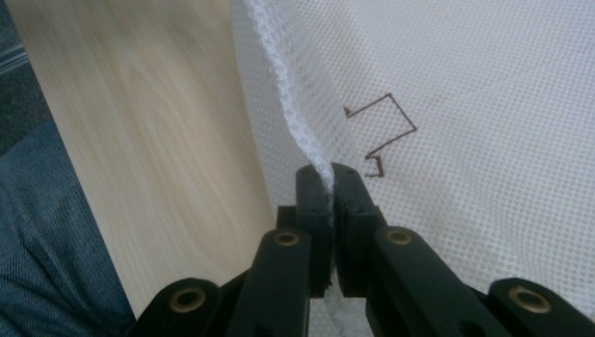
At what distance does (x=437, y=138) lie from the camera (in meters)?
0.204

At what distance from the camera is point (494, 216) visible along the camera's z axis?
0.606 ft

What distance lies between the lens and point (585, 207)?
187 millimetres

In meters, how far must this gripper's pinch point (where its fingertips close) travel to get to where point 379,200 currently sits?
0.093

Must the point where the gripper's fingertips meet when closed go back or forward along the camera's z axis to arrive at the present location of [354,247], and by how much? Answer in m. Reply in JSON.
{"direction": "back", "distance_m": 0.035}

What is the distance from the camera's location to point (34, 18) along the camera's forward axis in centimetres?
25.4

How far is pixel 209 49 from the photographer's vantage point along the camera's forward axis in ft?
0.783

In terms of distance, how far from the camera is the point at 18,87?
0.978 metres

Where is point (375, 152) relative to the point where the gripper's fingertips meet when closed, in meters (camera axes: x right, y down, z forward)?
(0.043, -0.017, 0.091)

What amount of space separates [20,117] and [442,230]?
1.230m

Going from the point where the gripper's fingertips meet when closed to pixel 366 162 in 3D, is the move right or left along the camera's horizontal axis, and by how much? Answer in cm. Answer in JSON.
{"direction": "right", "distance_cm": 3.7}

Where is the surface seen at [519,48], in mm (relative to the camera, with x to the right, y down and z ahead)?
(165, -88, 224)

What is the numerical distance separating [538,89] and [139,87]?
0.948 feet

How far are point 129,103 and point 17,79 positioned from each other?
1122mm

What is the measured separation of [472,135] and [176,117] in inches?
8.12

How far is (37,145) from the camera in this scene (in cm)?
25.3

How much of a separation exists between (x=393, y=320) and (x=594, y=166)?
22.0 cm

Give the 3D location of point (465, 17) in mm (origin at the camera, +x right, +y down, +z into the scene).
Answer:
(130, -117, 234)

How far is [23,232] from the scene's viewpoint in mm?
230

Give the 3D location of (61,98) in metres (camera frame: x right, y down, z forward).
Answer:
(-0.178, -0.052, 0.229)

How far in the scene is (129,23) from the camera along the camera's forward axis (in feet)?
0.820

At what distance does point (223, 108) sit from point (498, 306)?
20.1 cm
